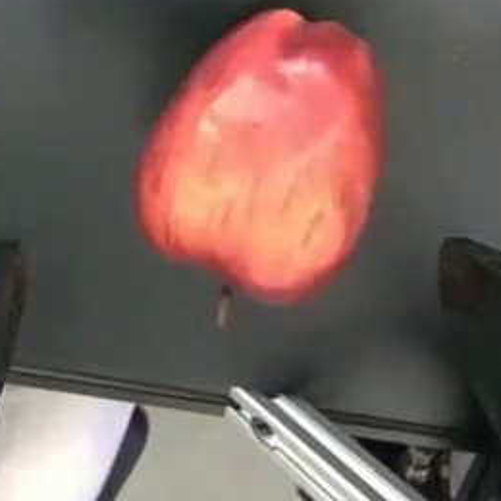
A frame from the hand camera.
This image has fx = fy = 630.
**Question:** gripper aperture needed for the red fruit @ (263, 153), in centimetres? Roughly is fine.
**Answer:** About 5 cm.

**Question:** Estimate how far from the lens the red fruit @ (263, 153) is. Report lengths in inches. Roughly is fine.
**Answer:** Somewhere near 6 in.

